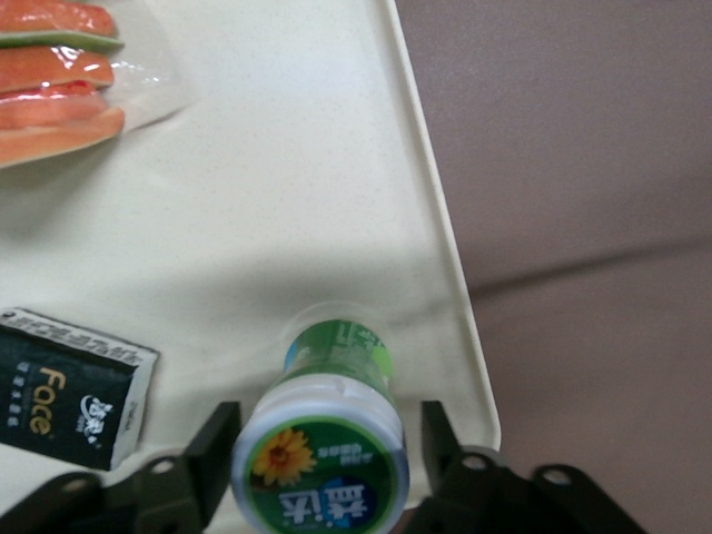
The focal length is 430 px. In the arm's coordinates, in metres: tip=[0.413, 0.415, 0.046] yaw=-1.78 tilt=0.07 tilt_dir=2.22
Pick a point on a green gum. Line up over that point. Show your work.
Green gum: pixel (328, 445)
Spot straight below the gripper: (334, 414)
Gap right in the picture ≈ 0.002 m
Gap up in the picture ≈ 0.008 m, ignoring height (the point only appears below the landing spot because of the viewpoint)
Picture right, in the arm's axes = (cos(yaw), sin(yaw)) = (cos(-1.78), sin(-1.78)) = (-0.208, -0.978)
Picture up, in the arm's axes = (-sin(yaw), cos(yaw)) = (0.978, -0.208)
Move = gap right · picture right + gap up · picture up = 0.002 · (-0.208, -0.978) + 0.008 · (0.978, -0.208) = (0.007, -0.004) m
Goal = tip + move = (0.413, 0.415) + (0.007, -0.004) = (0.420, 0.411) m
Length of the move = √(0.007² + (-0.004)²) = 0.008 m
Lined up already (within 0.02 m)? 0.008 < 0.02, so yes
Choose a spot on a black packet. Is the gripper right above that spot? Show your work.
Black packet: pixel (67, 399)
Spot straight below the gripper: (334, 414)
Gap right in the picture ≈ -0.117 m
Gap up in the picture ≈ -0.006 m, ignoring height (the point only appears above the landing spot because of the viewpoint)
Picture right, in the arm's axes = (cos(yaw), sin(yaw)) = (cos(-1.78), sin(-1.78)) = (-0.208, -0.978)
Picture up, in the arm's axes = (-sin(yaw), cos(yaw)) = (0.978, -0.208)
Move = gap right · picture right + gap up · picture up = -0.117 · (-0.208, -0.978) + (-0.006) · (0.978, -0.208) = (0.018, 0.116) m
Goal = tip + move = (0.413, 0.415) + (0.018, 0.116) = (0.431, 0.531) m
Length of the move = √(0.018² + 0.116²) = 0.117 m
Lined up (within 0.02 m)? 0.117 ≥ 0.02, so no
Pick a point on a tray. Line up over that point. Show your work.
Tray: pixel (278, 200)
Spot straight below the gripper: (334, 414)
Gap right in the picture ≈ -0.027 m
Gap up in the picture ≈ 0.076 m
Picture right, in the arm's axes = (cos(yaw), sin(yaw)) = (cos(-1.78), sin(-1.78)) = (-0.208, -0.978)
Picture up, in the arm's axes = (-sin(yaw), cos(yaw)) = (0.978, -0.208)
Move = gap right · picture right + gap up · picture up = -0.027 · (-0.208, -0.978) + 0.076 · (0.978, -0.208) = (0.080, 0.011) m
Goal = tip + move = (0.413, 0.415) + (0.080, 0.011) = (0.493, 0.426) m
Length of the move = √(0.080² + 0.011²) = 0.081 m
Lined up already (within 0.02 m)? 0.081 ≥ 0.02, so no
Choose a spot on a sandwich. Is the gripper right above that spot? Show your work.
Sandwich: pixel (60, 79)
Spot straight below the gripper: (334, 414)
Gap right in the picture ≈ -0.100 m
Gap up in the picture ≈ 0.123 m
Picture right, in the arm's axes = (cos(yaw), sin(yaw)) = (cos(-1.78), sin(-1.78)) = (-0.208, -0.978)
Picture up, in the arm's axes = (-sin(yaw), cos(yaw)) = (0.978, -0.208)
Move = gap right · picture right + gap up · picture up = -0.100 · (-0.208, -0.978) + 0.123 · (0.978, -0.208) = (0.141, 0.072) m
Goal = tip + move = (0.413, 0.415) + (0.141, 0.072) = (0.554, 0.487) m
Length of the move = √(0.141² + 0.072²) = 0.158 m
Lined up (within 0.02 m)? 0.158 ≥ 0.02, so no
